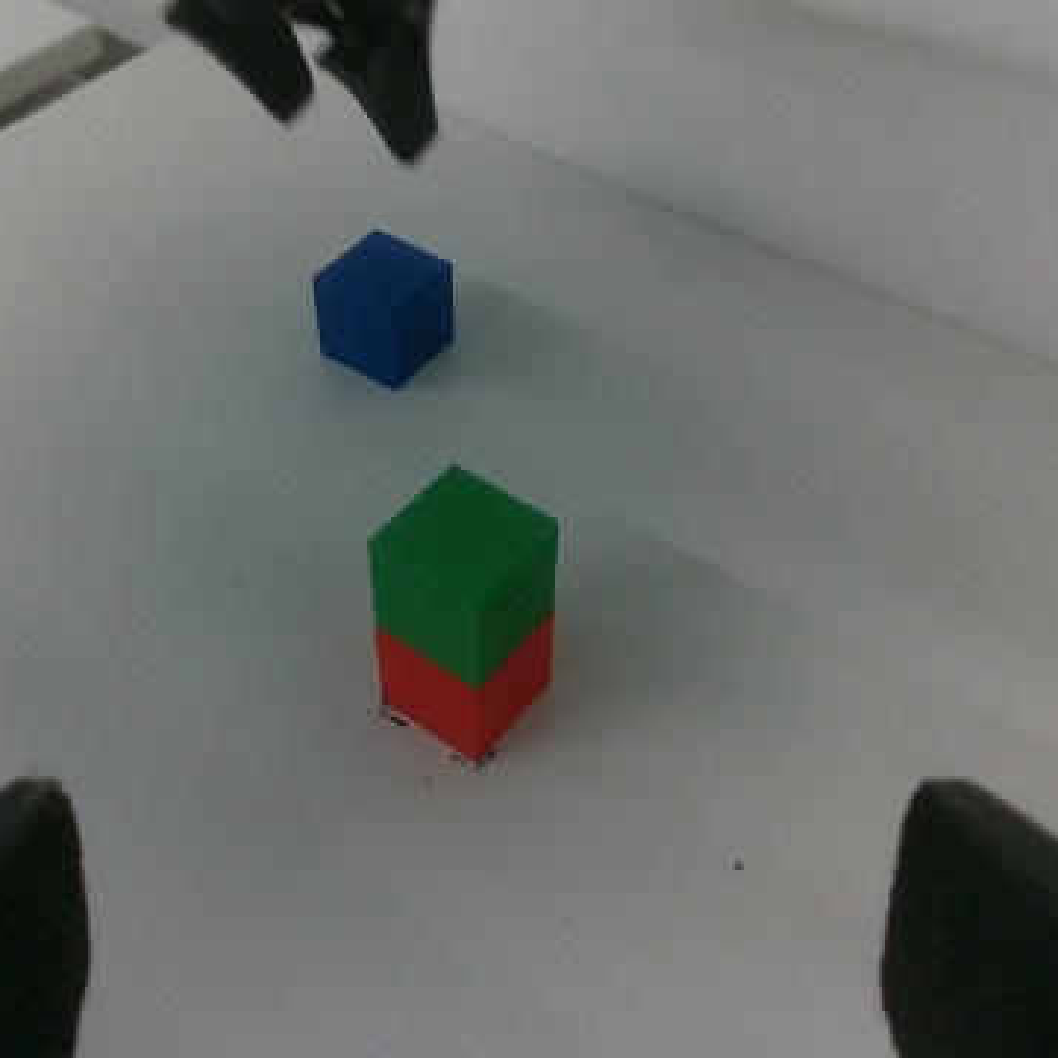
Question: Tell me how wide the green cube near (462, 553) is. No need to be exact. Tell me briefly.
Answer: Looks like 7cm.

Question: Which would the camera see as farther away: the blue cube near (386, 283) or the green cube near (462, 553)? Tell me briefly.
Answer: The blue cube sits farther back.

Question: Distance of the green cube near (462, 553) relative to the blue cube near (386, 283)? No need to be exact. Tell me briefly.
Answer: Around 23cm.

Question: For a 6cm opening, is the blue cube near (386, 283) narrow enough?
Answer: no

